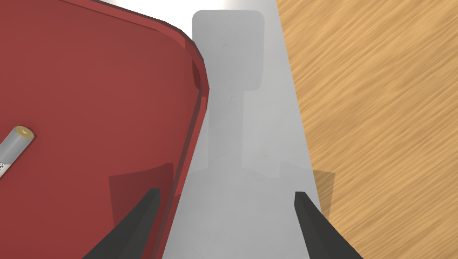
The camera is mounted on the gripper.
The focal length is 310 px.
You point straight at the battery after moving 11.3 cm left and 1.5 cm up.
You point straight at the tray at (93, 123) after moving 7.6 cm left and 2.3 cm up.
You point straight at the point at (403, 238) after moving 13.1 cm right and 7.5 cm down.
You point straight at the point at (277, 122) after moving 3.0 cm right and 2.0 cm up.
You point straight at the point at (109, 66) after moving 6.4 cm left and 5.5 cm up.
Only counting the approach direction, the battery is forward of the fingertip plane by 2.6 cm.
The image puts the tray at a depth of 17.6 cm.
